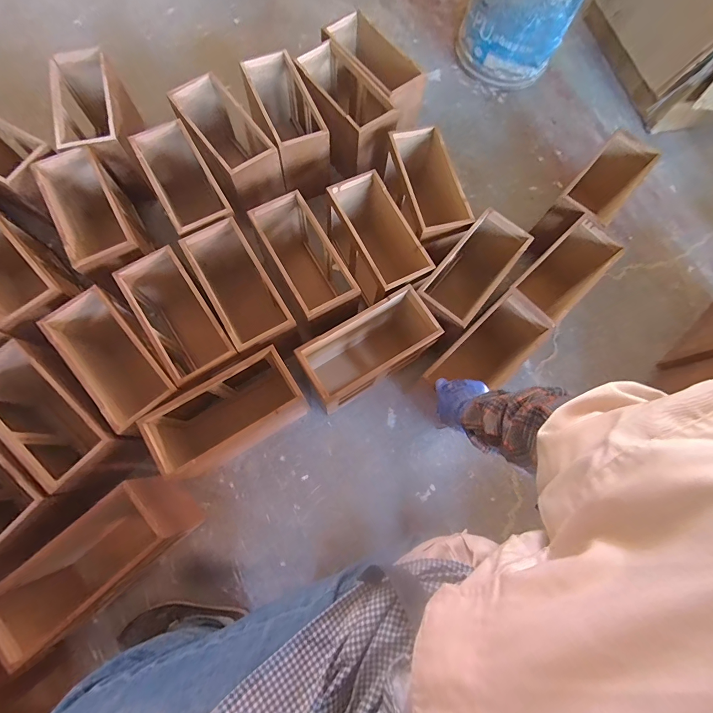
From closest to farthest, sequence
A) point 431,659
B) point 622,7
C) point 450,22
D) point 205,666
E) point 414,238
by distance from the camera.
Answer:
1. point 431,659
2. point 205,666
3. point 414,238
4. point 622,7
5. point 450,22

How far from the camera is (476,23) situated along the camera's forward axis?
1046 mm

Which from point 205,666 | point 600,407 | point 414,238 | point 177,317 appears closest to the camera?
point 600,407

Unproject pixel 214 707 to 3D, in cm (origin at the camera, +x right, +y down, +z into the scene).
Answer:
(-13.4, 33.2, 33.9)

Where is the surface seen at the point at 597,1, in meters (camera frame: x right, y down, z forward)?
(0.731, -1.076, 1.084)

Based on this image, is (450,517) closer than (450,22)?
Yes

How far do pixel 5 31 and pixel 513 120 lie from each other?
168.3 centimetres

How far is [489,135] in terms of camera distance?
1.120 m

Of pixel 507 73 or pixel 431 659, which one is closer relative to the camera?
pixel 431 659

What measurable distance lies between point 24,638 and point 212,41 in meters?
1.707

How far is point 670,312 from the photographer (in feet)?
3.141

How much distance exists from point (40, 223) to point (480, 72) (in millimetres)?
1390

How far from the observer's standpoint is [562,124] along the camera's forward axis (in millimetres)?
1113

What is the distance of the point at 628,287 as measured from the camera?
98.4 cm

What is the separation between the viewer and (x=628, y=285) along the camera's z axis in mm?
985

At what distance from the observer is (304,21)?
1.189 m

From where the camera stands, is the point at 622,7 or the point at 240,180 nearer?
the point at 240,180

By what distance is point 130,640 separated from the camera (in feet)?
2.524

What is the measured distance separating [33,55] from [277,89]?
862mm

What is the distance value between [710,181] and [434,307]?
0.985 m

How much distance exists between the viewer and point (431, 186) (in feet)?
2.978

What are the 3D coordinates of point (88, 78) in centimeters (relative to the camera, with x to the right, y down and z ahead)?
(-66.6, -69.1, 88.8)

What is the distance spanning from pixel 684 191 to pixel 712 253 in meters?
0.204
